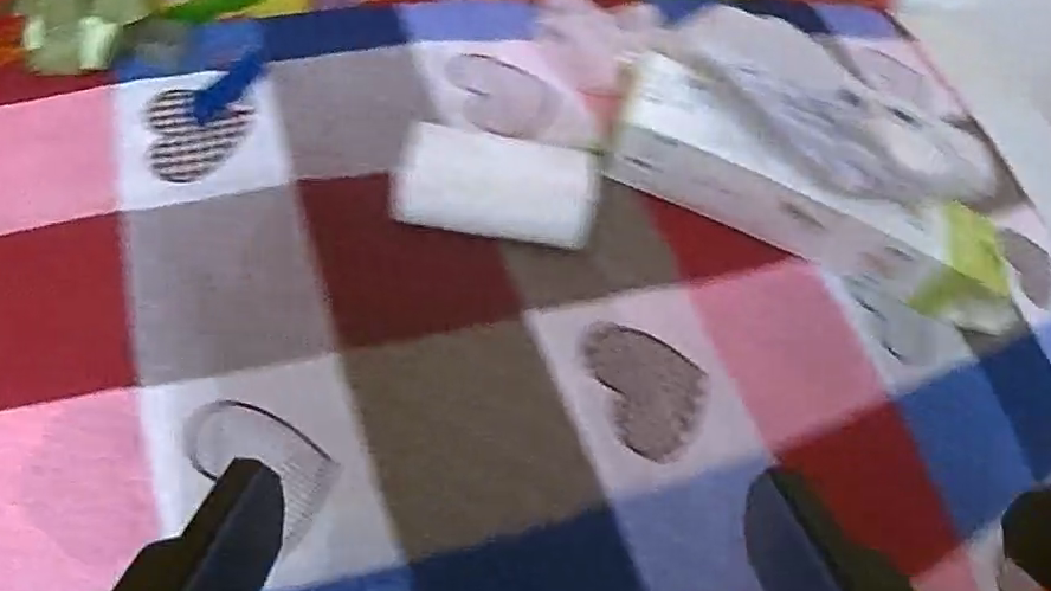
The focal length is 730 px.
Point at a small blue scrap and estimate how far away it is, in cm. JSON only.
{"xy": [226, 91], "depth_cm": 31.0}
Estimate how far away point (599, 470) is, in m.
0.251
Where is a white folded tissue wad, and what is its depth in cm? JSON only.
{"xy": [498, 186], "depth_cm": 29.1}
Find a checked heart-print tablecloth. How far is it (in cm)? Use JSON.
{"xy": [421, 393], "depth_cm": 25.4}
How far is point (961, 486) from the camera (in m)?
0.276
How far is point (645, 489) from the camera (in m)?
0.250
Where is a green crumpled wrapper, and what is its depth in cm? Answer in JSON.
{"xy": [84, 20], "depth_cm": 28.1}
